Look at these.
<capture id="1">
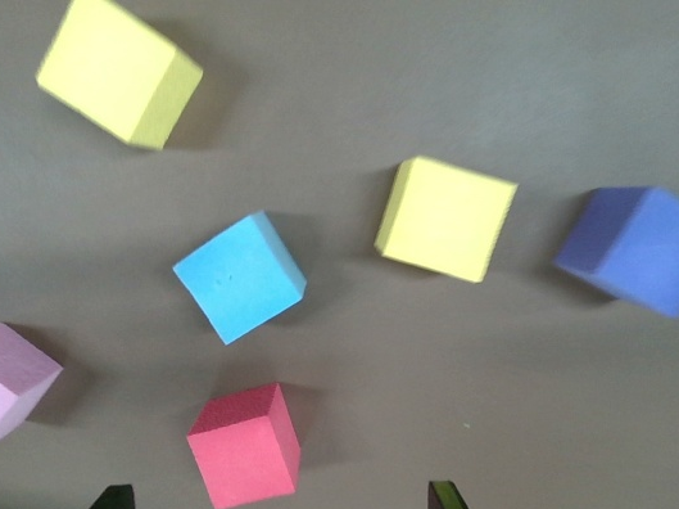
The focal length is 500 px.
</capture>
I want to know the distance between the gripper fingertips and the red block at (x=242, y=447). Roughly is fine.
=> 18 cm
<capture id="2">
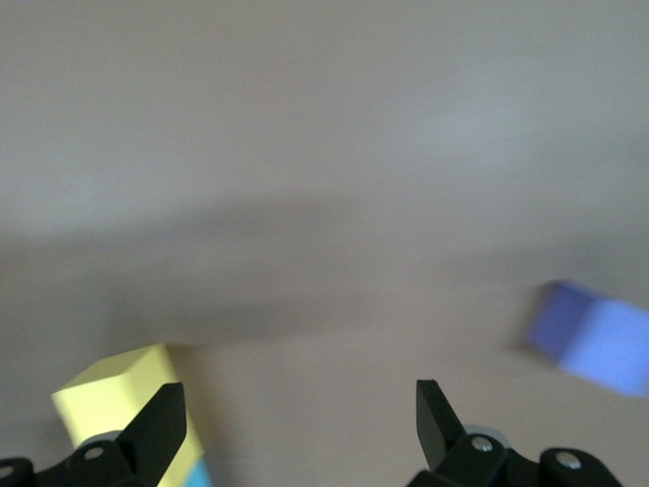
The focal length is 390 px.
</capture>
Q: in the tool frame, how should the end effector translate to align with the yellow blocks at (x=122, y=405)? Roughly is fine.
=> 15 cm to the left; 8 cm down
